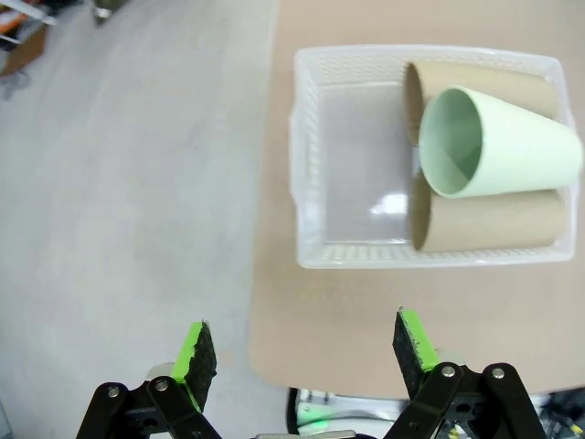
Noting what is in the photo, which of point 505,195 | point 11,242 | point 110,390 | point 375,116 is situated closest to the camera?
point 110,390

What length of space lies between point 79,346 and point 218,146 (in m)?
1.361

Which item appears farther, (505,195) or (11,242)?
(11,242)

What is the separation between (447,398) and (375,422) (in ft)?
1.686

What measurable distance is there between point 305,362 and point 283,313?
71 mm

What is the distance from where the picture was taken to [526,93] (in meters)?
0.262

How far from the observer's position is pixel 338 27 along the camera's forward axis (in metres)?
0.354

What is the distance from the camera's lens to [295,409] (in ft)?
1.820

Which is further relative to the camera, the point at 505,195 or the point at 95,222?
the point at 95,222

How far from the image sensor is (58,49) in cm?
145.2

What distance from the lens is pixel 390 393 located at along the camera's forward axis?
370 mm

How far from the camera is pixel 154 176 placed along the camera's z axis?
130.9 centimetres

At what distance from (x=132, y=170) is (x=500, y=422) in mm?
1506

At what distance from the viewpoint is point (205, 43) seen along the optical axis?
1234 mm

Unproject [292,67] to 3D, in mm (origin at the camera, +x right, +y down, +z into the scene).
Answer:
(0, -191, 372)

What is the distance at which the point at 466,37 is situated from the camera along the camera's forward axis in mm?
320

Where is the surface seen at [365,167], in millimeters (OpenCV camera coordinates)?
(82, -63, 361)
